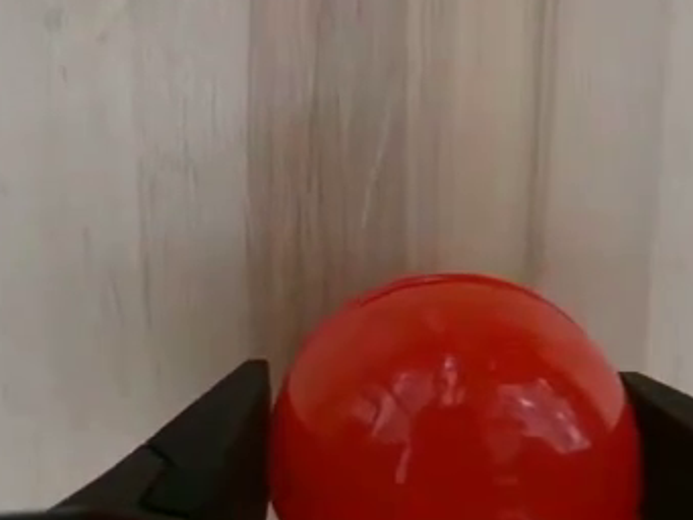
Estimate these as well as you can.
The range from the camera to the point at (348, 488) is 0.079 meters.
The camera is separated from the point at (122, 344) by 0.125 meters.
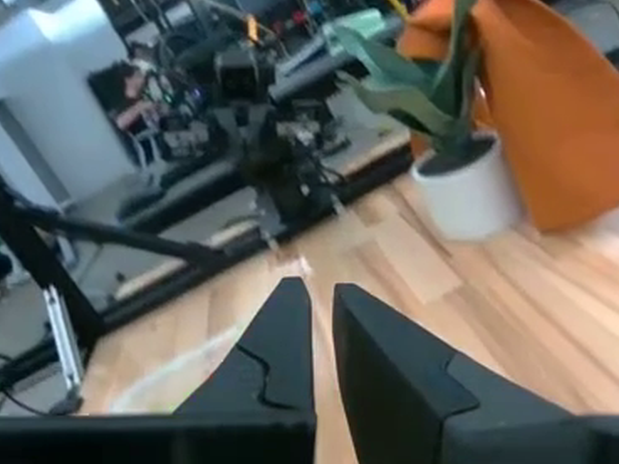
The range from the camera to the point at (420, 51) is 0.525 meters.
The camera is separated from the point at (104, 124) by 4.833 meters.
